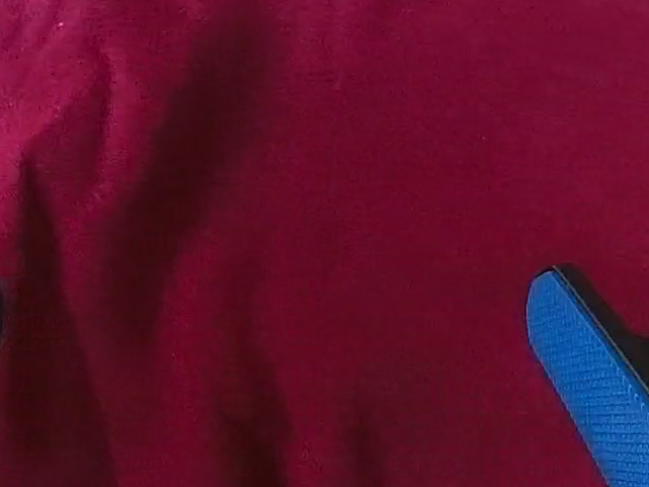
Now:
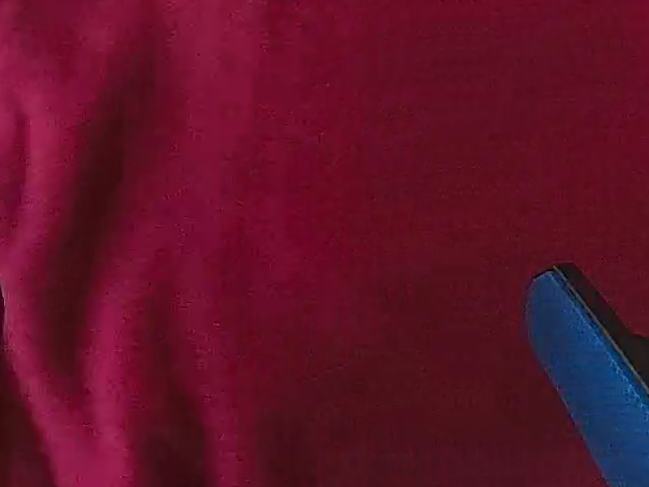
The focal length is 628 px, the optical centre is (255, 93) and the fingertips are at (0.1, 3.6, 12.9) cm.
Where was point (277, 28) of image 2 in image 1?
[380, 25]
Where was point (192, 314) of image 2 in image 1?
[272, 286]
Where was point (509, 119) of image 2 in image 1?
[585, 142]
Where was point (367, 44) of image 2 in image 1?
[464, 52]
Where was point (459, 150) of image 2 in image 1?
[539, 163]
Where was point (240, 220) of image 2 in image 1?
[327, 202]
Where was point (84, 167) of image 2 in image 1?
[166, 131]
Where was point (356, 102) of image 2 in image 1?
[451, 106]
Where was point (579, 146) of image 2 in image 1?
[642, 174]
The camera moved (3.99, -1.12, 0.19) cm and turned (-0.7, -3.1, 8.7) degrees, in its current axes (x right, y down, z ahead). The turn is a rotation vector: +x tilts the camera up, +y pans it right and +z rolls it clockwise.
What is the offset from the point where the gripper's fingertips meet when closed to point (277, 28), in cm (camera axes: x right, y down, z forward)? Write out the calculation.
Same point in image 1: (380, 25)
Lens distortion: small
With the camera's turn undone = (380, 25) rotated by (0.7, 3.1, -8.7) degrees = (403, -5)
Parallax in x = 403 − 277 = 126 px
Pixels from centre = 403 − 255 = 148 px
Depth = (focal length × move right − pixels from centre × move ahead) ÷ parallax = (628 × 3.99 − 148 × 0.19) ÷ 126 = (2505.72 − 28.12) ÷ 126 = 2477.6 ÷ 126 = 19.7 cm
Right of the camera = (x − centre x) × depth ÷ focal length = (277 − 255) × 19.7 ÷ 628 = 0.7 cm
Down from the camera = (y − centre y) × depth ÷ focal length = (28 − 93) × 19.7 ÷ 628 = -2.0 cm
From the fingertips = (right, down, depth) − fingertips = (0.7, -2.0, 19.7) − (0.1, 3.6, 12.9) = (0.6, -5.6, 6.8) cm
Between the fingers? no
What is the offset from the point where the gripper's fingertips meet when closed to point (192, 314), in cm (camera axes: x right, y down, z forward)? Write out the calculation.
Same point in image 1: (272, 286)
Lens distortion: small
With the camera's turn undone = (272, 286) rotated by (0.7, 3.1, -8.7) degrees = (334, 271)
Parallax in x = 334 − 192 = 142 px
Pixels from centre = 334 − 255 = 79 px
Depth = (focal length × move right − pixels from centre × move ahead) ÷ parallax = (628 × 3.99 − 79 × 0.19) ÷ 142 = (2505.72 − 15.01) ÷ 142 = 2490.71 ÷ 142 = 17.5 cm
Right of the camera ≈ -1.8 cm
Down from the camera ≈ 6.5 cm
From the fingertips = (right, down, depth) − fingertips = (-1.8, 6.5, 17.5) − (0.1, 3.6, 12.9) = (-1.9, 2.9, 4.6) cm
Between the fingers? no
